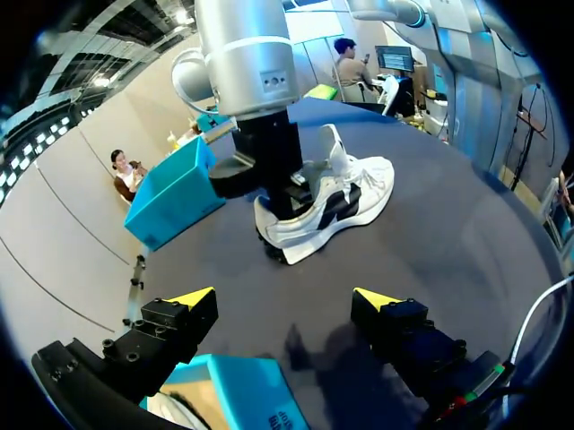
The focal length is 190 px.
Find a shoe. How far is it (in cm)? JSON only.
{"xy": [352, 188], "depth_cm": 29.2}
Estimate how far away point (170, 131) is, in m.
2.037
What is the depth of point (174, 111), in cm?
186.8
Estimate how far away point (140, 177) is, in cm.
164.9
